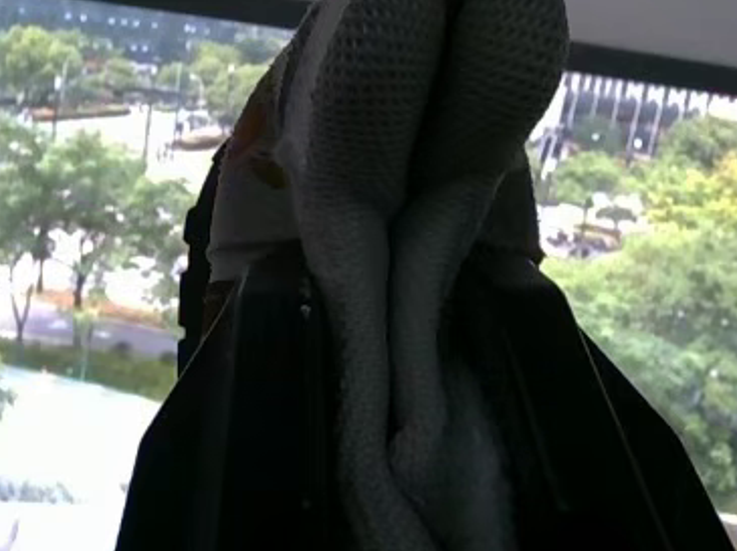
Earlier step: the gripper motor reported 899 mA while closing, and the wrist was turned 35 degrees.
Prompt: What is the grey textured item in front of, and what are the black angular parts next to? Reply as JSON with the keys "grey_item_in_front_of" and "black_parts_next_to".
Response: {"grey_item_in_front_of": "window", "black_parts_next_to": "grey textured item"}

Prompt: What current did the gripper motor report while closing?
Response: The gripper motor reported 899 mA while closing.

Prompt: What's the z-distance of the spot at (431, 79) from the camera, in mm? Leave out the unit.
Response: 72

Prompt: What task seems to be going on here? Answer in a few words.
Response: Handling a grey textured item

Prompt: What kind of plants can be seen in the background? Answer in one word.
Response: Trees

